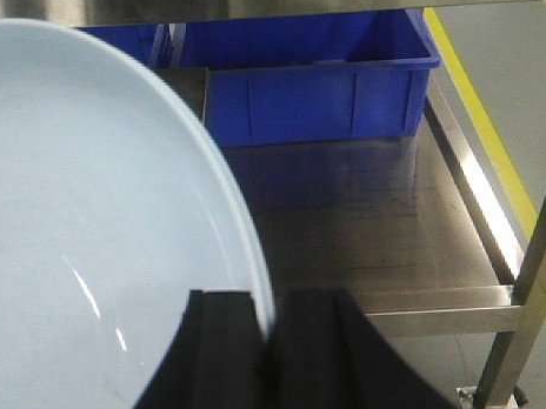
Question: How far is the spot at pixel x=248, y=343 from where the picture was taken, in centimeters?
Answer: Looks like 9.9 cm.

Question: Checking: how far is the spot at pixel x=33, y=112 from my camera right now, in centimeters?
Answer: Around 18.1 cm.

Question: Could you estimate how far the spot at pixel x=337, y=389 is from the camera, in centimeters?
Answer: Its depth is about 8.9 cm.

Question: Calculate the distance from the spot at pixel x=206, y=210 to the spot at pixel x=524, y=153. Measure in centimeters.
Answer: Best guess: 168.6 cm.

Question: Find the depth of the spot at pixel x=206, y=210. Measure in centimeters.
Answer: Roughly 14.8 cm.

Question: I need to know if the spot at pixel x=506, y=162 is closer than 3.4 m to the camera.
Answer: Yes

